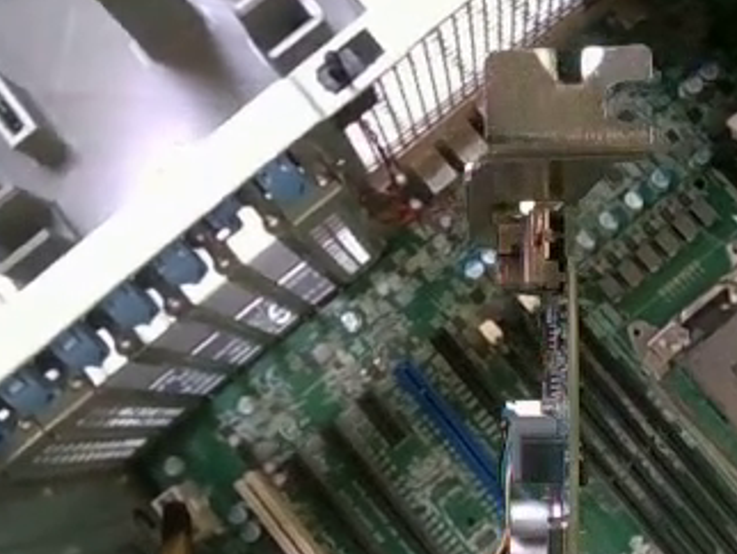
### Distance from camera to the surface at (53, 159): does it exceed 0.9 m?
no

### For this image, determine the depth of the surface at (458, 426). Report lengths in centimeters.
Depth: 37.5 cm.

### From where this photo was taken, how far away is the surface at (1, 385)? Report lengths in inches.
Around 10.9 in.

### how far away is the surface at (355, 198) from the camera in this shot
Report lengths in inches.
It's about 13.2 in away.

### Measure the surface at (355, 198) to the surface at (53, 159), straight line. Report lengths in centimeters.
My estimate is 18.2 cm.

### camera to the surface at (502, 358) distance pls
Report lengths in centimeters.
38.2 cm.

